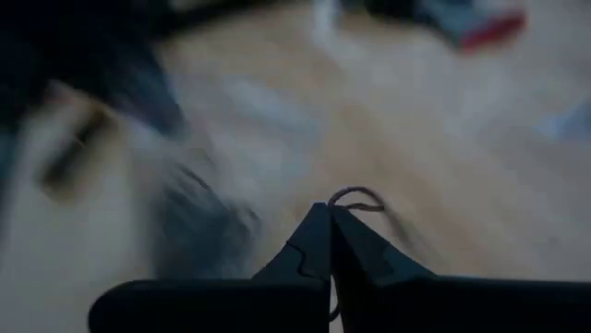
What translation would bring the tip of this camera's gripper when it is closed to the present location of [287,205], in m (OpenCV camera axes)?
(-0.019, 0.012, 0.134)

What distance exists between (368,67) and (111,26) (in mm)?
267

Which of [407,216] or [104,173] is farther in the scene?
[104,173]

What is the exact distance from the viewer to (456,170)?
0.240 metres

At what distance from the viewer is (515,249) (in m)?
0.195

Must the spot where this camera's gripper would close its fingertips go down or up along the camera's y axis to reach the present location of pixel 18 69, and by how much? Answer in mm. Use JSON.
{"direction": "up", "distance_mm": 66}

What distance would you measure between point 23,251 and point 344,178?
0.280m

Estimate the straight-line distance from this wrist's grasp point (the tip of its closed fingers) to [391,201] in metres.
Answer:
0.137

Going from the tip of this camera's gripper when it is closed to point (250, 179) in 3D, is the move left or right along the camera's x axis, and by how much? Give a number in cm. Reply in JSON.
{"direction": "left", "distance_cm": 5.3}

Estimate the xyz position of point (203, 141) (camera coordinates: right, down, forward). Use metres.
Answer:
(-0.097, -0.027, 0.306)

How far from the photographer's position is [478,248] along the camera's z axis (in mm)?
199

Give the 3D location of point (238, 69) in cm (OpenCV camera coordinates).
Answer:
(-7.7, -12.6, 38.5)

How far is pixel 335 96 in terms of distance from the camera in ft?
1.058

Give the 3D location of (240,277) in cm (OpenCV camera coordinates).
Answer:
(-4.1, 7.7, 21.1)

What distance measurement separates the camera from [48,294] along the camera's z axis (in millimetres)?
224

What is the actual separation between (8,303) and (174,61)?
1.066ft

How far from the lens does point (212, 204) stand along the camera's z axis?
10.01 inches

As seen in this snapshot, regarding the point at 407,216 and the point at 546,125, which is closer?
the point at 407,216

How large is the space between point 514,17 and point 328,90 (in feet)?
0.745

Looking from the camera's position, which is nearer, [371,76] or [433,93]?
[433,93]

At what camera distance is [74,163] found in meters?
0.296

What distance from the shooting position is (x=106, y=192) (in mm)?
281

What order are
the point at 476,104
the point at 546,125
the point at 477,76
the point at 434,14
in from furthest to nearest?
the point at 434,14
the point at 477,76
the point at 476,104
the point at 546,125

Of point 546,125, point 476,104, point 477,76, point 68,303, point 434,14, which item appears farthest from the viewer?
point 434,14

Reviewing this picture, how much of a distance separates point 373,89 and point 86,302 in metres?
0.315

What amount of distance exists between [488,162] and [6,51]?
1.023 feet

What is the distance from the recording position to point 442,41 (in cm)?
35.9
